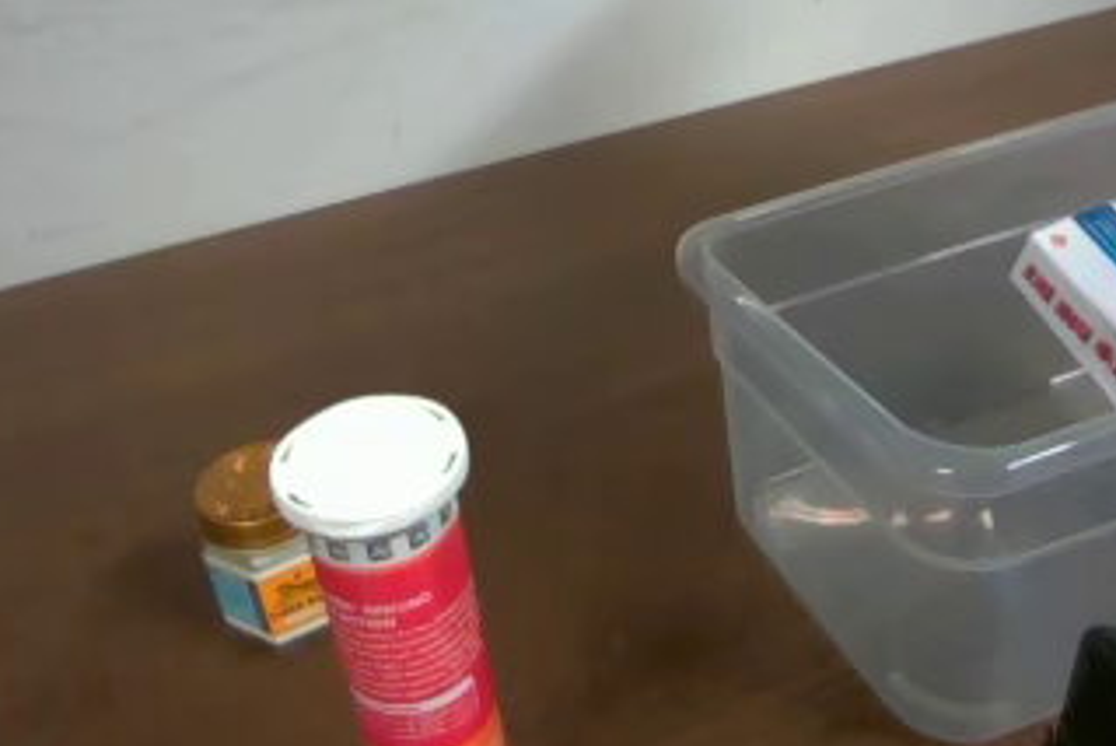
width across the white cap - 3.3 cm
